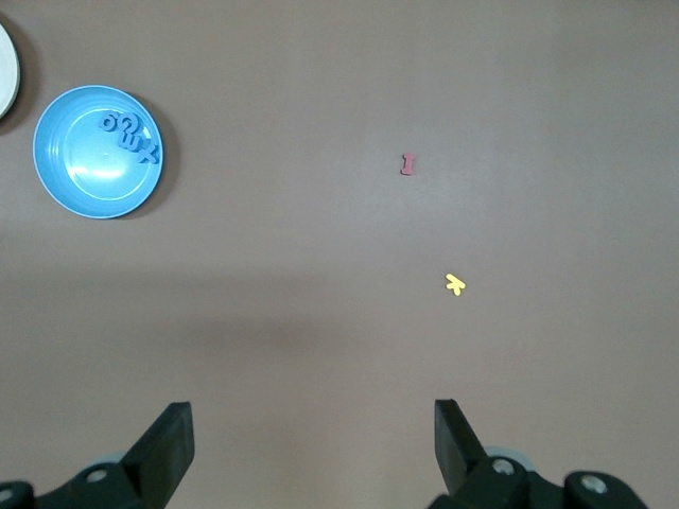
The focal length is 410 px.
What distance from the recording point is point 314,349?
66.5 centimetres

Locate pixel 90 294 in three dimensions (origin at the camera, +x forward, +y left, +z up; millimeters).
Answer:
(662, 408, -62)

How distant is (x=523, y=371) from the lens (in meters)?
0.662

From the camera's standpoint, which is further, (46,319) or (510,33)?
(46,319)

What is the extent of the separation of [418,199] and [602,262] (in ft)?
1.012

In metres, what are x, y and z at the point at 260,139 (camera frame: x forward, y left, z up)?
(0.638, 0.127, 0.182)

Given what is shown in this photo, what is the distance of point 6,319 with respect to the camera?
0.667 m

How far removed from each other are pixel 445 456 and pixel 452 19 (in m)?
0.658

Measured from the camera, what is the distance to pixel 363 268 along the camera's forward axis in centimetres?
65.3

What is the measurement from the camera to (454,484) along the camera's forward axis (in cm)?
12.2

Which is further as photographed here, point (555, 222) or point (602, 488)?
point (555, 222)

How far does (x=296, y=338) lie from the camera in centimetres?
66.4

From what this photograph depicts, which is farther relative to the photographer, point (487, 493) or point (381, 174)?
point (381, 174)

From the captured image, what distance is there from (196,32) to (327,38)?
201mm

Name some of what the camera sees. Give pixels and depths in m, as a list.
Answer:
- yellow letter (454, 282): 0.651 m
- blue plate (86, 170): 0.641 m

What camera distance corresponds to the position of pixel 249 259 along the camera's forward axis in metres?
0.654

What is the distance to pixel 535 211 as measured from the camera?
0.640 m

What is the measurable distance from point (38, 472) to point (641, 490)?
39.76 inches
